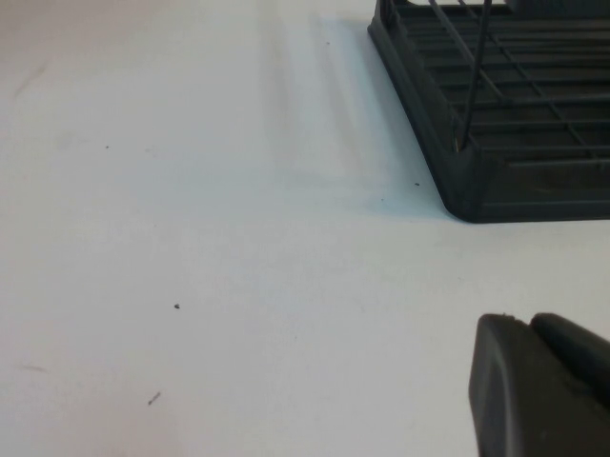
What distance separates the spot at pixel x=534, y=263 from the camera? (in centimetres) Maybe 30.6 cm.
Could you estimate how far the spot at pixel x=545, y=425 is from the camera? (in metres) Roughly 0.072 m.
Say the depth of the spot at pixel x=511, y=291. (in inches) Approximately 11.4 in.
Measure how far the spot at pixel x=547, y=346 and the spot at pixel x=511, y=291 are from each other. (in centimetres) It's about 20.2 cm.
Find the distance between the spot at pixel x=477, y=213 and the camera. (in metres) Somewhere near 0.331 m.
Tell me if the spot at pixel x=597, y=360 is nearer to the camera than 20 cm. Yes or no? yes
